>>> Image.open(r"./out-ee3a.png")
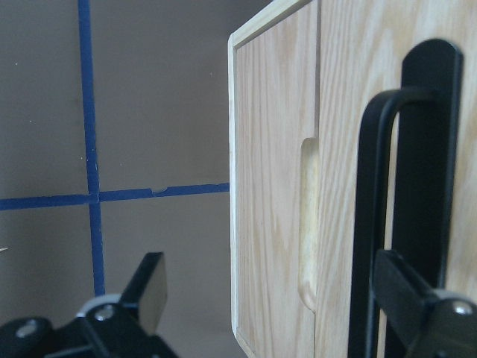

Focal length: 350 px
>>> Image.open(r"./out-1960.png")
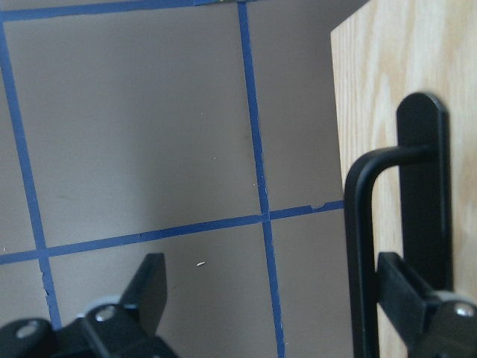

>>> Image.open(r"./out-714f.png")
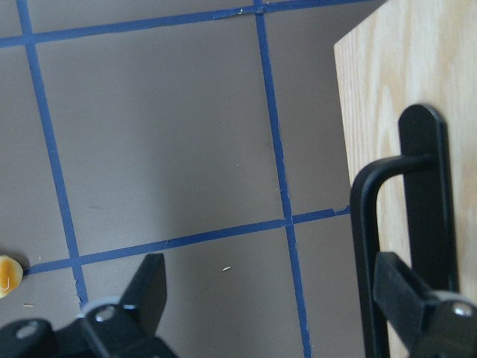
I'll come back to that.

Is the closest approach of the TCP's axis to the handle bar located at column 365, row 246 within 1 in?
no
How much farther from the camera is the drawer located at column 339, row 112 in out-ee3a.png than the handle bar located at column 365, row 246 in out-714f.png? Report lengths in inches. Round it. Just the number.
2
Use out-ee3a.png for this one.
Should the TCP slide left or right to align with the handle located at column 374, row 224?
right
